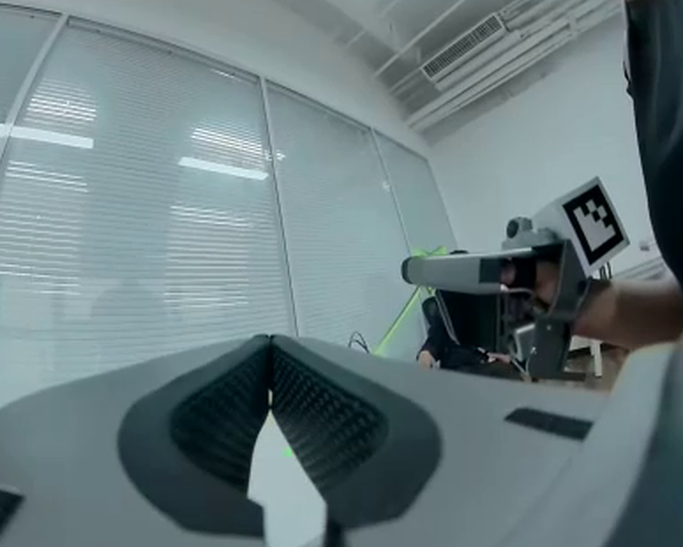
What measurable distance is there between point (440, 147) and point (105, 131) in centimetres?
330.8

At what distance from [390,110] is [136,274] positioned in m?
2.830

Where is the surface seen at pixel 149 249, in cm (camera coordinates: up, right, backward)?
(4.9, -60.7, -71.1)

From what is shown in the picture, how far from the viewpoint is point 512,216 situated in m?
2.609

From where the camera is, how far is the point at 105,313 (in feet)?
1.949

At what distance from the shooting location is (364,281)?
1.509 meters

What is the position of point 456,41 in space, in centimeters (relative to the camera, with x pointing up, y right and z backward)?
(204.9, 125.1, -193.6)

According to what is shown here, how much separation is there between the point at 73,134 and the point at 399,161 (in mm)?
2379

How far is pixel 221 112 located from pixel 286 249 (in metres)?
0.726

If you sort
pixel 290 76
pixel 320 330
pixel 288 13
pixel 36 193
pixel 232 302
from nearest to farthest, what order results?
pixel 36 193 → pixel 232 302 → pixel 320 330 → pixel 290 76 → pixel 288 13

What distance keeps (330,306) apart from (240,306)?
1.507ft

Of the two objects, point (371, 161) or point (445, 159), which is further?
point (445, 159)

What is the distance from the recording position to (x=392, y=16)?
1.911 meters

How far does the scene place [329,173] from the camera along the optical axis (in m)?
1.482

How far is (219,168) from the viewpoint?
3.116 ft

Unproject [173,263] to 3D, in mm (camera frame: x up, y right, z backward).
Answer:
(9, -544, -771)

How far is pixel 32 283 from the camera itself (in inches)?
17.10

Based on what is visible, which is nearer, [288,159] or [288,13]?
[288,159]

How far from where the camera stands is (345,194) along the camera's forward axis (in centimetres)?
155.2

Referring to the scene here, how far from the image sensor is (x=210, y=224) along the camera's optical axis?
893mm

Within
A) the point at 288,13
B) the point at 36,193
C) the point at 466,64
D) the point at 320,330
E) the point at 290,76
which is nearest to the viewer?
the point at 36,193

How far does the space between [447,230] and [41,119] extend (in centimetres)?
311.1

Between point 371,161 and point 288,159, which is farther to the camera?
point 371,161
